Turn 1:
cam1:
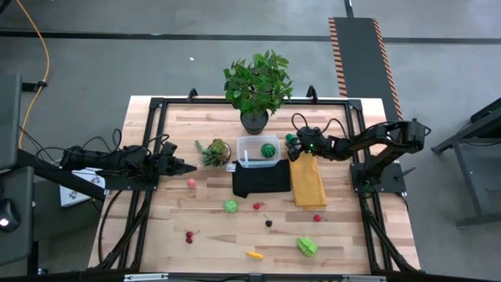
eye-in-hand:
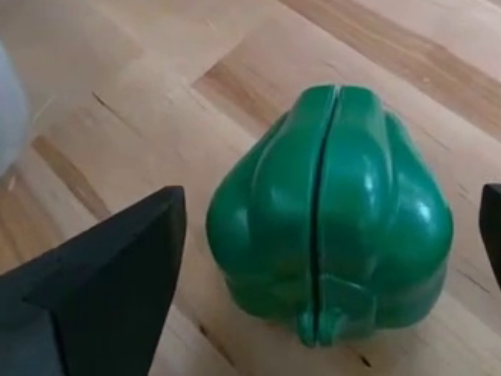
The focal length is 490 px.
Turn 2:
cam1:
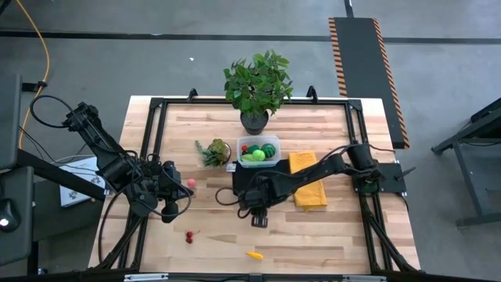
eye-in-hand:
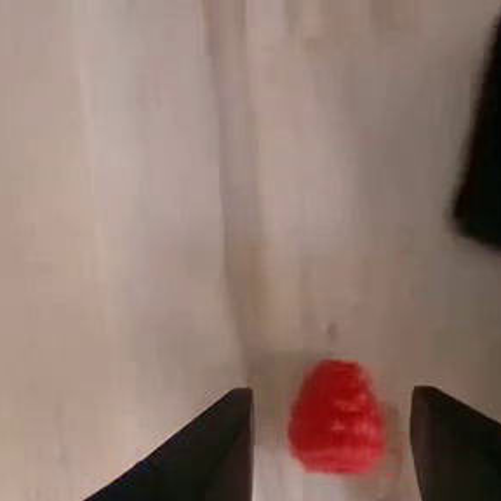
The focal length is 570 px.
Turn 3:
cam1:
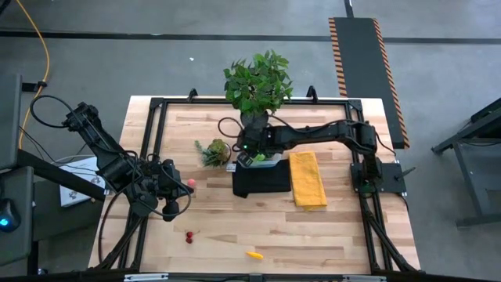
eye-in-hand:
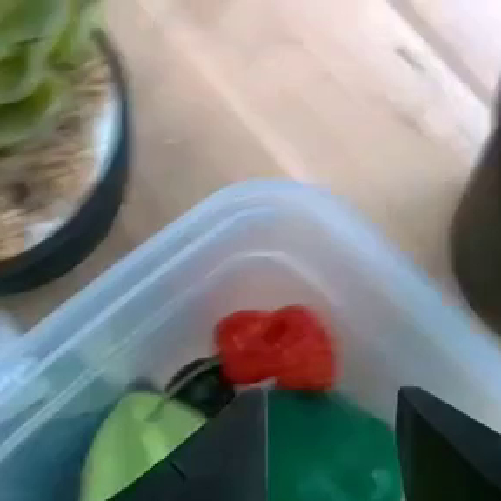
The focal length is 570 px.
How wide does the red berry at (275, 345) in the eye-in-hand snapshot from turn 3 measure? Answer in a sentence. The physical width of the red berry at (275, 345) in the eye-in-hand snapshot from turn 3 comes out to 0.022 metres.
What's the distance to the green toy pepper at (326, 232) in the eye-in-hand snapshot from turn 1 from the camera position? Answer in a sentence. The distance from the camera to the green toy pepper at (326, 232) in the eye-in-hand snapshot from turn 1 comes out to 0.084 metres.
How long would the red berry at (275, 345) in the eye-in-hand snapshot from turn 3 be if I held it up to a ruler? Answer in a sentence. Lengthwise, the red berry at (275, 345) in the eye-in-hand snapshot from turn 3 comes in at around 0.035 metres.
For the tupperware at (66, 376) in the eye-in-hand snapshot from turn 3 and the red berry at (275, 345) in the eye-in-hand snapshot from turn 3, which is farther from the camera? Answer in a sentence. Checking the tupperware at (66, 376) in the eye-in-hand snapshot from turn 3 against the red berry at (275, 345) in the eye-in-hand snapshot from turn 3, the farther from the camera turns out to be the red berry.
